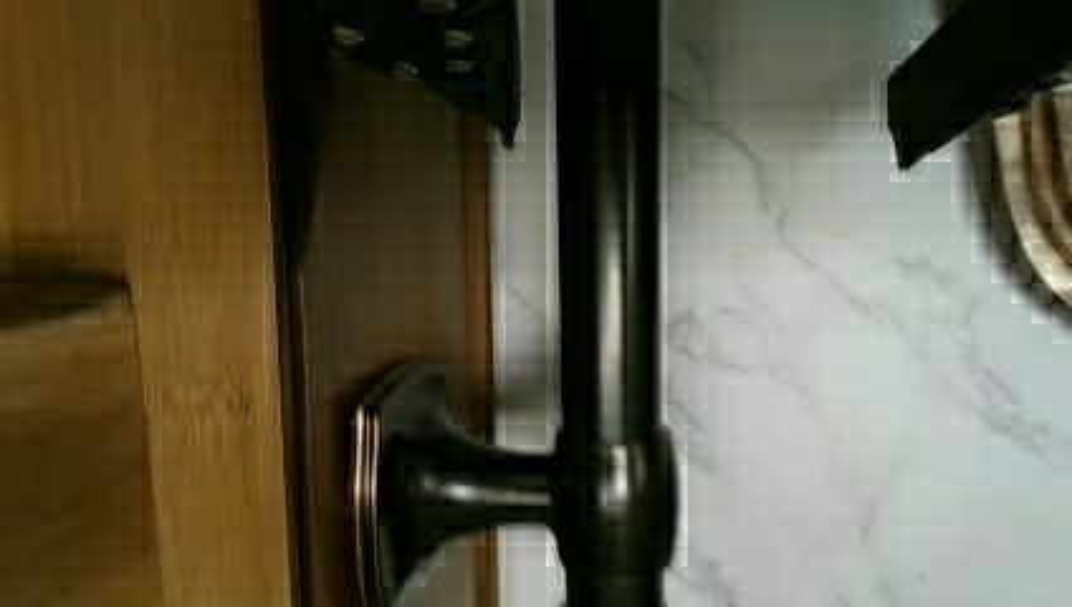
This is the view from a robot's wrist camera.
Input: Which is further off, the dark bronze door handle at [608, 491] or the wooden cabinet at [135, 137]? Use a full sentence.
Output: Of the dark bronze door handle at [608, 491] and the wooden cabinet at [135, 137], the more remote from the camera is the dark bronze door handle.
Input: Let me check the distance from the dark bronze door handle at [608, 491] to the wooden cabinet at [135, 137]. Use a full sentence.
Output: The direct distance between the dark bronze door handle at [608, 491] and the wooden cabinet at [135, 137] works out to 107 mm.
